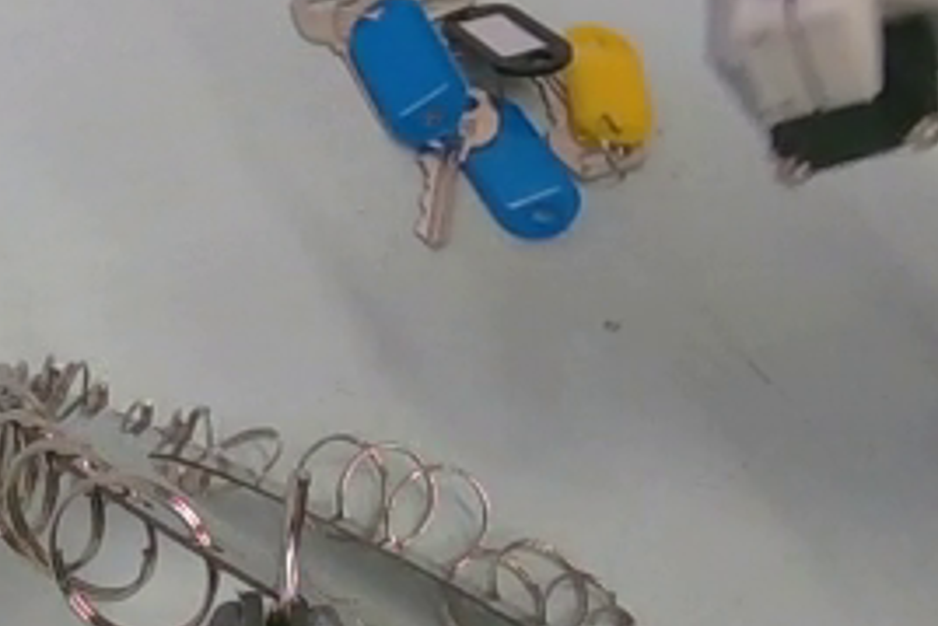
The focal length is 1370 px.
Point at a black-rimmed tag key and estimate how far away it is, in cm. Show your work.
Pixel: (509, 47)
Opposite edges: (449, 41), (568, 41)
Size in the image = 568 - 449 = 119 px
Actual size ≈ 3.2 cm
Depth = focal length × actual size / size in the image = 1370 × 3.2 / 119 = 36.8 cm
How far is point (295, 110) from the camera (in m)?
0.355
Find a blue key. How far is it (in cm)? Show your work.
Pixel: (407, 68)
Opposite edges: (367, 98), (449, 50)
Size in the image = √((449 - 367)² + (98 - 50)²) = 95 px
Actual size ≈ 2.4 cm
Depth = focal length × actual size / size in the image = 1370 × 2.4 / 95 = 34.6 cm
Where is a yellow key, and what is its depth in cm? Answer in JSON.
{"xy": [610, 99], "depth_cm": 36.1}
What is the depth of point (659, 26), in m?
0.391
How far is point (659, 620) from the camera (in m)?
0.286
